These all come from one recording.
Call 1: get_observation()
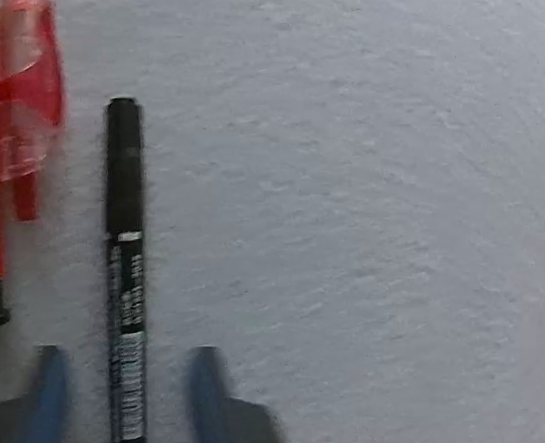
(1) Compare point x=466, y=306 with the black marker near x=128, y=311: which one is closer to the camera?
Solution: the black marker near x=128, y=311
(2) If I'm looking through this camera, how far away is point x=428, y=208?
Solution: about 0.143 m
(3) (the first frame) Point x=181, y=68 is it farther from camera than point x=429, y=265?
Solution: no
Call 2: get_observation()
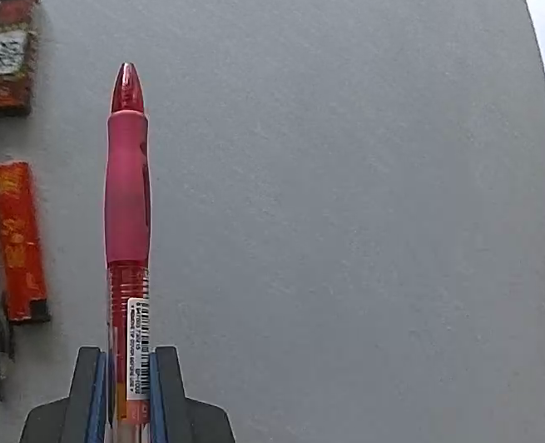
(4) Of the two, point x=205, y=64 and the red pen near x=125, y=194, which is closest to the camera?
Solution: the red pen near x=125, y=194
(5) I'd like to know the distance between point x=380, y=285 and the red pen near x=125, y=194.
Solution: about 0.164 m
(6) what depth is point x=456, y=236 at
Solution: about 0.260 m
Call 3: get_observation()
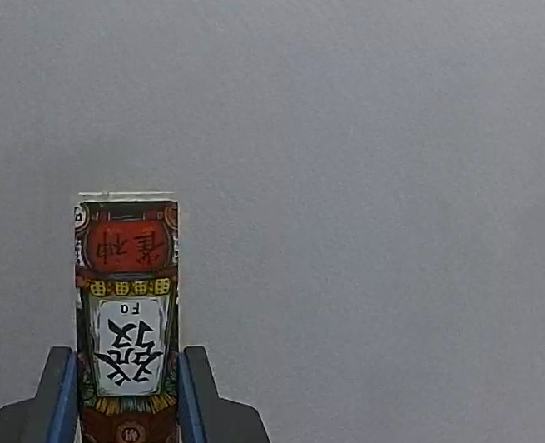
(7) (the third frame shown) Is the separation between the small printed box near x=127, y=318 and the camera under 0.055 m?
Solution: no
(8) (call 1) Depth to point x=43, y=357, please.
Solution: about 0.109 m
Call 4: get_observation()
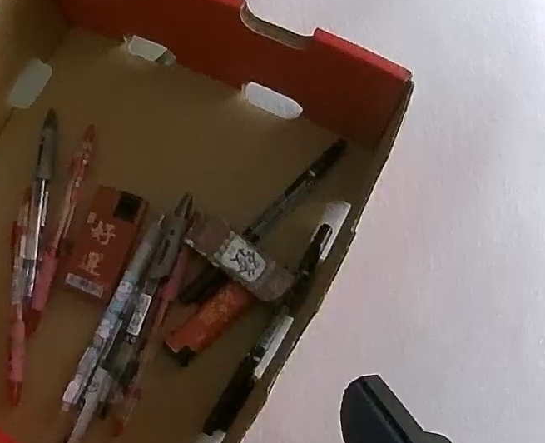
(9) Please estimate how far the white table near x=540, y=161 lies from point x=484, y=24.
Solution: about 0.107 m
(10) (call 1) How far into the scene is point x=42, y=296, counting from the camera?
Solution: about 0.116 m
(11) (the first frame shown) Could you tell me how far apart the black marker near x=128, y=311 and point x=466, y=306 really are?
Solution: about 0.100 m
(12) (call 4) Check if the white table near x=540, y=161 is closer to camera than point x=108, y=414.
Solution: no
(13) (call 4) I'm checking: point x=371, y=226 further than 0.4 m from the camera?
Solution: no
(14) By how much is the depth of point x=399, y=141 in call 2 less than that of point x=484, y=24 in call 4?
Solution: 0.086 m
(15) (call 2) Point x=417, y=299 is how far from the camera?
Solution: about 0.253 m
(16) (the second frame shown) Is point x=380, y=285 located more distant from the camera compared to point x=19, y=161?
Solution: yes
